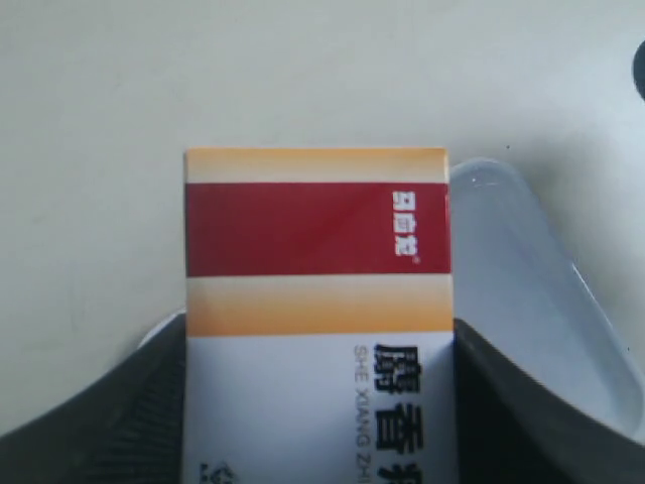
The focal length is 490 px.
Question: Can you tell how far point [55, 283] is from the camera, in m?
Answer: 0.268 meters

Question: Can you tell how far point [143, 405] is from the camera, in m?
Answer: 0.079 meters

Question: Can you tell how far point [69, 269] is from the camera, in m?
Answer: 0.271 meters

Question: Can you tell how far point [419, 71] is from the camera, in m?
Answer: 0.336 meters

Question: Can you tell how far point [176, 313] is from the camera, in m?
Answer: 0.273 meters

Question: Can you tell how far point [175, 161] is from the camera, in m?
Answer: 0.295 meters

